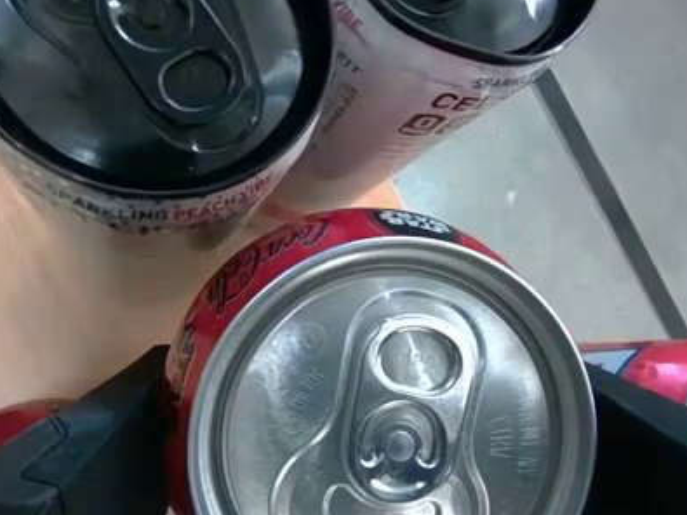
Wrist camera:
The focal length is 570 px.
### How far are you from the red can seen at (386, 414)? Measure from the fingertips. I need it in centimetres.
3.5 centimetres.

